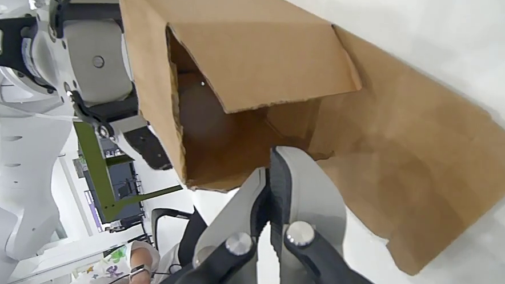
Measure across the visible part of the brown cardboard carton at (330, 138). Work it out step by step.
Actual span ≈ 18.0 cm
Edges: (125, 38), (483, 213)
Span in the image = sqrt((483 - 125)^2 + (213 - 38)^2) = 398 px
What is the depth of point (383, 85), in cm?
11.6
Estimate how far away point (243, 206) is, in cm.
10.2
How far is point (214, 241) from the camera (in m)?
0.088
